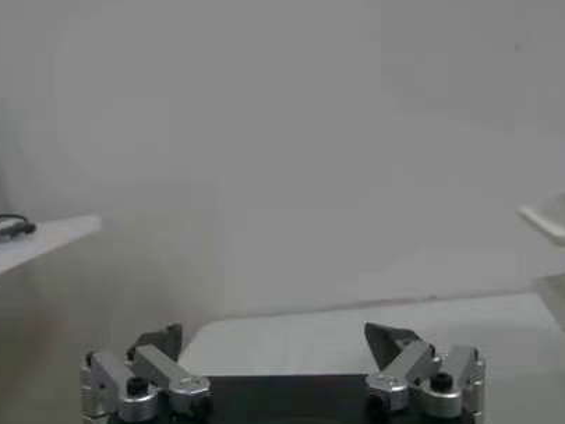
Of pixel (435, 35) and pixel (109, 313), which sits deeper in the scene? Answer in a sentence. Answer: That's pixel (109, 313).
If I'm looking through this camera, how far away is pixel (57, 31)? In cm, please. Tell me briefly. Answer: About 68.6 centimeters from the camera.
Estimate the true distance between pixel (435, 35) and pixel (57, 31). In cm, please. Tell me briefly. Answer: About 55.0 centimeters, straight-line.
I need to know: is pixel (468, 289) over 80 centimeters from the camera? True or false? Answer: False.
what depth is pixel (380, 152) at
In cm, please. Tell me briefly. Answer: About 64.6 centimeters from the camera.
